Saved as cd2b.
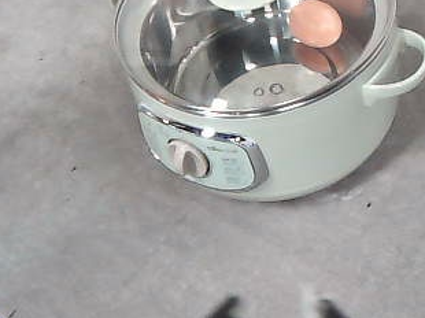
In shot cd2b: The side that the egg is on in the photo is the right.
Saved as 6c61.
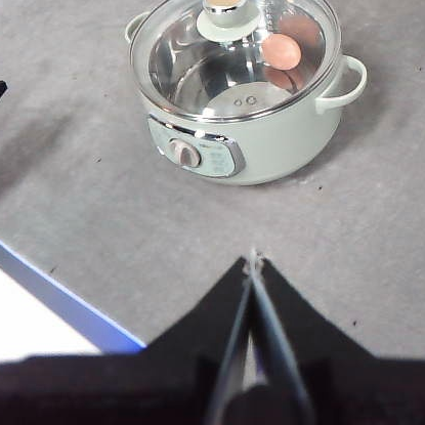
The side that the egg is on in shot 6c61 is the right.
